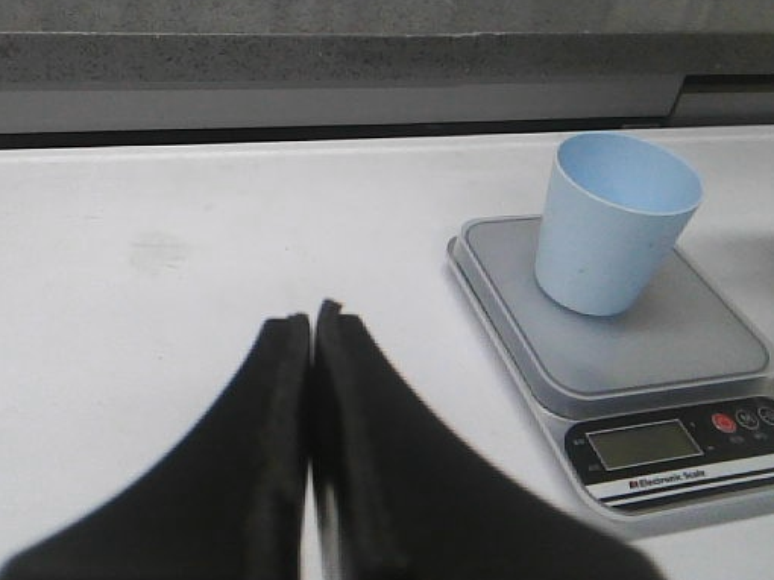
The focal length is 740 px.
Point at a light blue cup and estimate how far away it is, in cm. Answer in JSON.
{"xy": [621, 222], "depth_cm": 36.8}
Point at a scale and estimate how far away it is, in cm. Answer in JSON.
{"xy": [659, 401], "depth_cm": 38.4}
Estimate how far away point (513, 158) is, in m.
0.621
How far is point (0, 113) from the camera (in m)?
0.559
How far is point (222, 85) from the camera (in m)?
0.575
